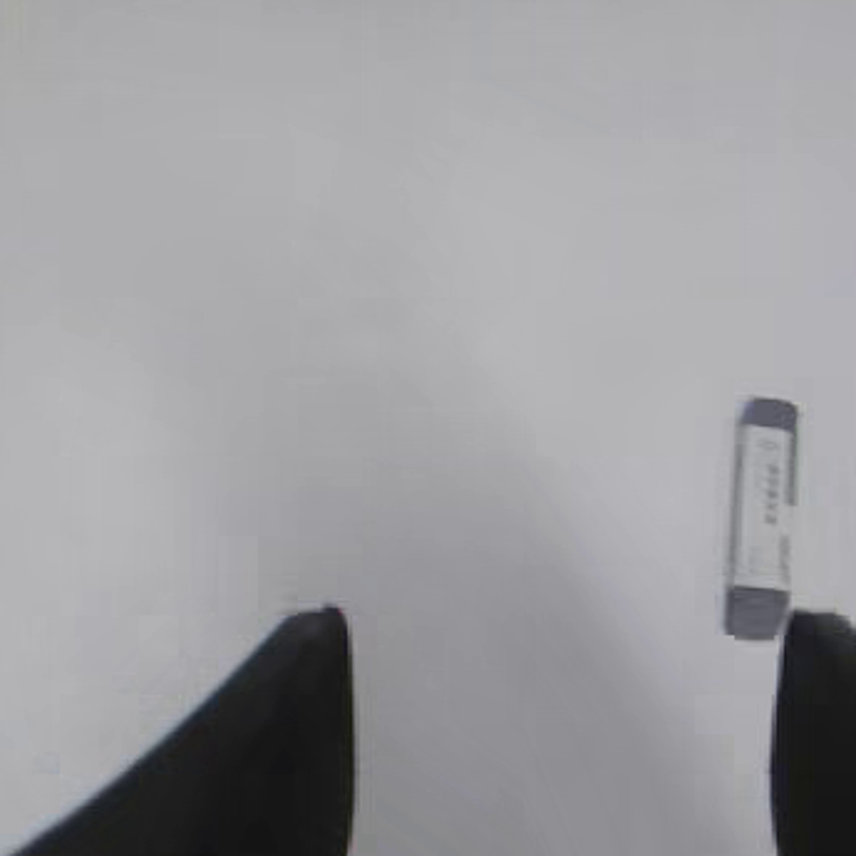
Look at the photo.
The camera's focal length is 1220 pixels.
### Can you estimate how wide the eraser actually is?
1.7 centimeters.

### Longest visible extent of the eraser?
(1) 3.1 centimeters (2) 6.4 centimeters
(2)

